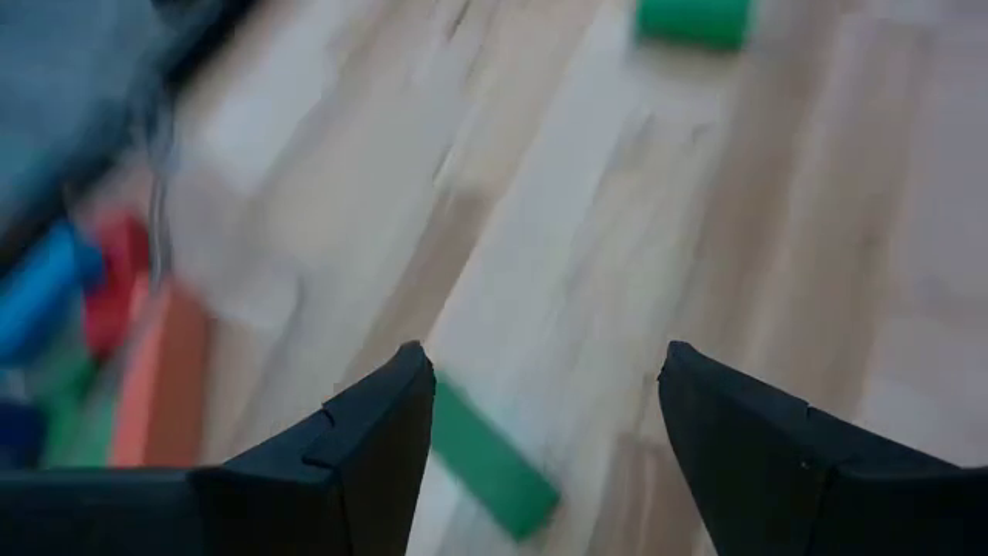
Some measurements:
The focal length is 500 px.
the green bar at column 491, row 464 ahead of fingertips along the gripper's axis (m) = 0.058
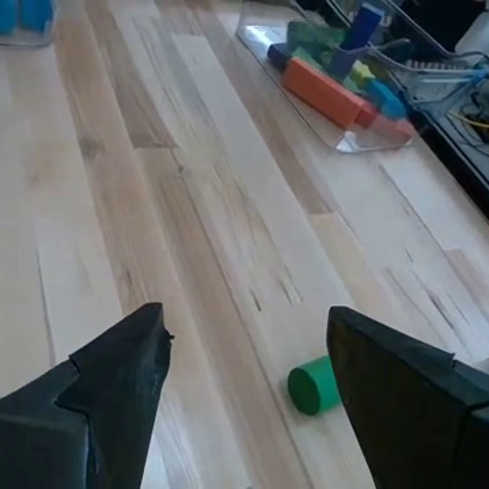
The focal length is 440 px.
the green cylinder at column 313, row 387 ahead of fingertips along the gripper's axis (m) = 0.115
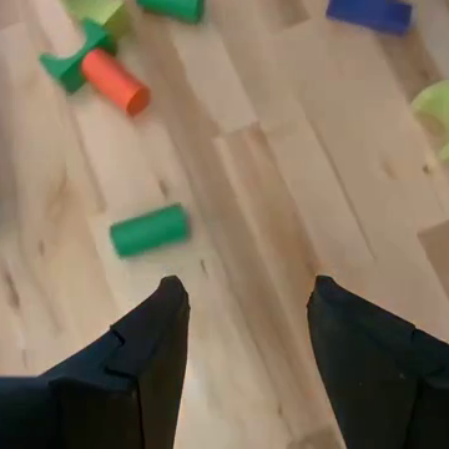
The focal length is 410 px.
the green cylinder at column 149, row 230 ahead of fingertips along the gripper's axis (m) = 0.207
